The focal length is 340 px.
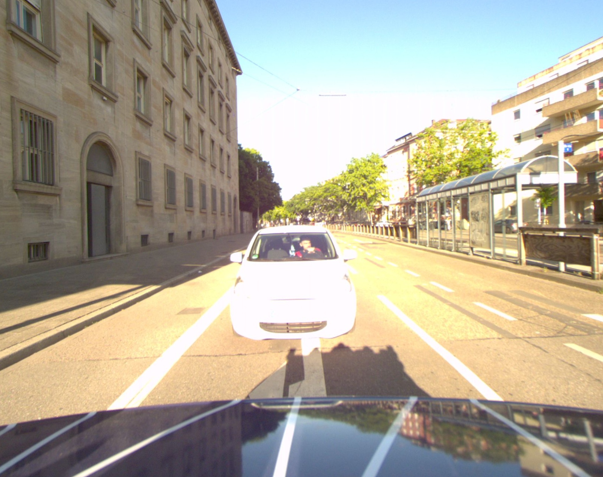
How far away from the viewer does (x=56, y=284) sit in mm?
8748

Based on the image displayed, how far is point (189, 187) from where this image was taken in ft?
74.1

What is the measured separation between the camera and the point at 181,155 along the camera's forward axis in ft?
69.6

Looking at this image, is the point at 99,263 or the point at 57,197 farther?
the point at 99,263

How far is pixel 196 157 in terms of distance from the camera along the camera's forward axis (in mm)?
24455

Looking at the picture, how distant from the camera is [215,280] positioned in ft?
33.1

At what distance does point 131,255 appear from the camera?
14790 mm

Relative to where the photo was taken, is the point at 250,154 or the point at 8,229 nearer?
the point at 8,229

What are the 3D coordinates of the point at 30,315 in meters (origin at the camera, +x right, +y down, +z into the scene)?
(-4.80, 1.36, 6.05)

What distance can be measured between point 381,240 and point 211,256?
1265 centimetres

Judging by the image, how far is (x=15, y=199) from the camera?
8856mm

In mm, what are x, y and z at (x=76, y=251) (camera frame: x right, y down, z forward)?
(-7478, 404, 11290)

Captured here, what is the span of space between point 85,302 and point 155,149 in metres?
12.3

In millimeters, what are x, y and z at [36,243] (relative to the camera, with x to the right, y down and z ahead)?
(-7486, 138, 9584)

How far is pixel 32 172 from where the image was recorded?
9803mm

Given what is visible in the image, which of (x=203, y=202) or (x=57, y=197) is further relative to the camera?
(x=203, y=202)

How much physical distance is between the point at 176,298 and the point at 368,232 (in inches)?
969

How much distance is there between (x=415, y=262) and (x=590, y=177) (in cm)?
3116

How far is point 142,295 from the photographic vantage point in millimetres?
7856

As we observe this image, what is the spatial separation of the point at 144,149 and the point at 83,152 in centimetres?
481

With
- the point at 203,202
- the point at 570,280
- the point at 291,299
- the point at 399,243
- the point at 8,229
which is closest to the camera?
the point at 291,299

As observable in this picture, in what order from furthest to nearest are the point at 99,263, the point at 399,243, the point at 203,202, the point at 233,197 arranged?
the point at 233,197
the point at 203,202
the point at 399,243
the point at 99,263

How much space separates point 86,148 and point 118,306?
7.63m
